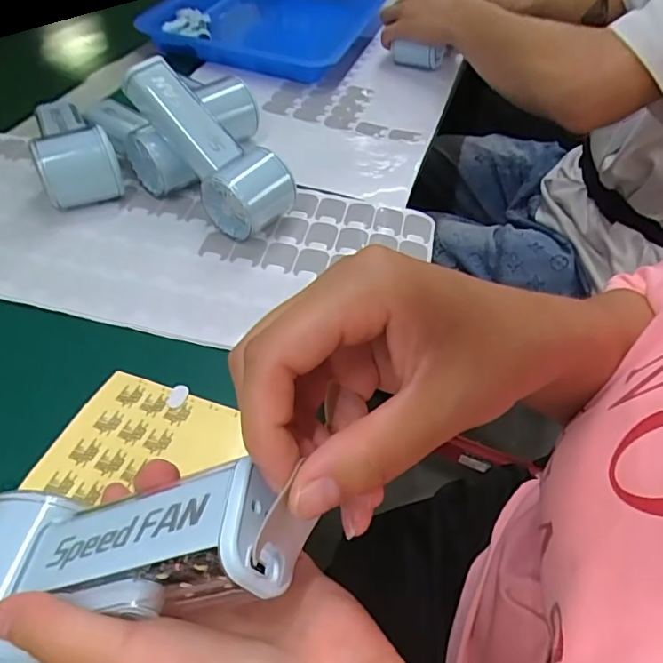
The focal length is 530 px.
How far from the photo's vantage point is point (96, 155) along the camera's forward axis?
41.9 centimetres

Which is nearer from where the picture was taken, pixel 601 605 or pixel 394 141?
pixel 601 605

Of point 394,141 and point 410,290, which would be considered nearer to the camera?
point 410,290

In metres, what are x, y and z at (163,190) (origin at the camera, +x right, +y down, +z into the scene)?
(-0.147, -0.123, 0.461)

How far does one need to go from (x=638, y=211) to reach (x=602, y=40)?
0.250 metres

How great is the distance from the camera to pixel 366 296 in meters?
0.155

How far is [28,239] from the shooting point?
423 mm

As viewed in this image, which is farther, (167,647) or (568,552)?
(568,552)

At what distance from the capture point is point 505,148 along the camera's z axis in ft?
2.836

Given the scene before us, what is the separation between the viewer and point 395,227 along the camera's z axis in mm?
466

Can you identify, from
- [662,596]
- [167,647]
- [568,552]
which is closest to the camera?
[167,647]

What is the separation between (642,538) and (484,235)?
0.591 m

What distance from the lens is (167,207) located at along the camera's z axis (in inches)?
18.15

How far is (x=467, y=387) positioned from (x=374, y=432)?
0.033m

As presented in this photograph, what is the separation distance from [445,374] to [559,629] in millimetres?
119

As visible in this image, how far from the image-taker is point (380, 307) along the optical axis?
157 mm

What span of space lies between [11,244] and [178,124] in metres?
0.162

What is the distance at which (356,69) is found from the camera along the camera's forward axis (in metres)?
0.670

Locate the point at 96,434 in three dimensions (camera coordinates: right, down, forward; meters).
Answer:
(-0.139, 0.060, 0.312)

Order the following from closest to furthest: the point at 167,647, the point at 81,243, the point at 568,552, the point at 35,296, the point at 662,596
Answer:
the point at 167,647 < the point at 662,596 < the point at 568,552 < the point at 35,296 < the point at 81,243

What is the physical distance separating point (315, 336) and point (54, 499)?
140 millimetres

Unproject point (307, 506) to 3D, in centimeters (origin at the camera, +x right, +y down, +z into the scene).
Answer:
(-0.7, 4.9, 14.7)

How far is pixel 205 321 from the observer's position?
37.9cm
